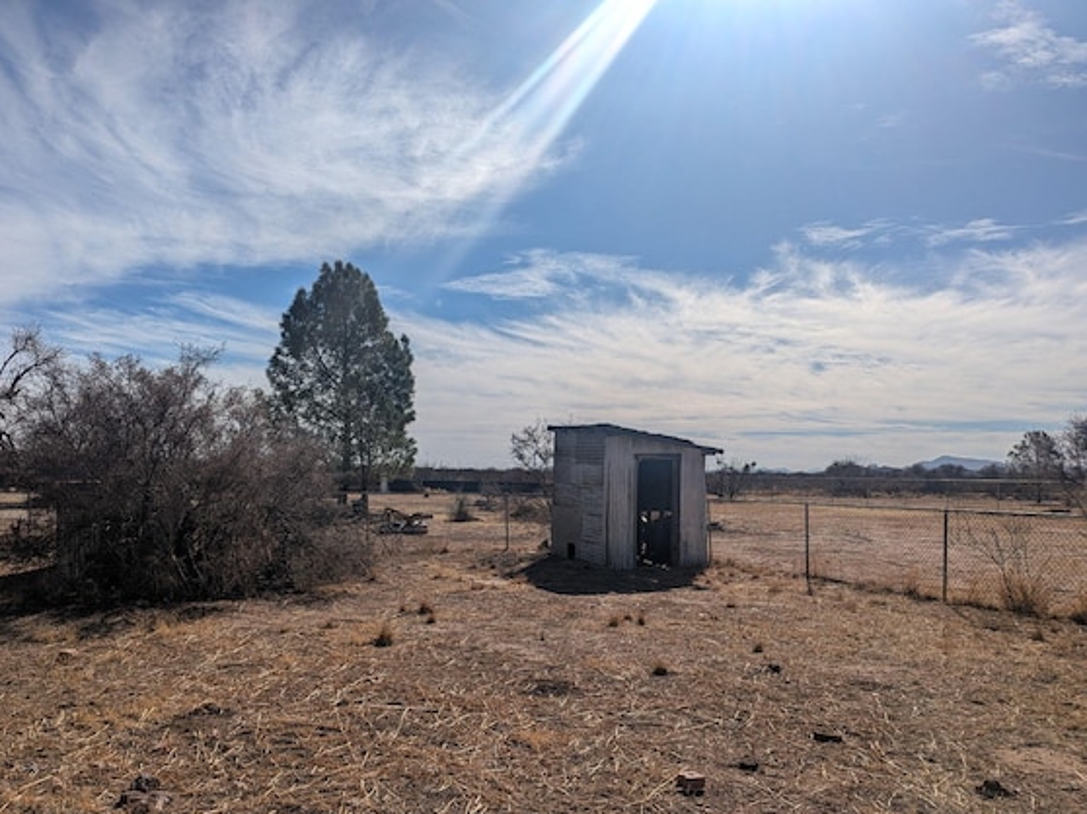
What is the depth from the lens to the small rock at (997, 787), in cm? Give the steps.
Edges: (976, 792), (1013, 790)
True size parallel to the image plane ≈ 21.3 cm
Size in pixels = √((1013 - 976)² + (792 - 790)²) = 37 px
Focal length ≈ 790 px
Depth = focal length · true size / size in pixels = 790 · 21.3 / 37 = 454.8 cm
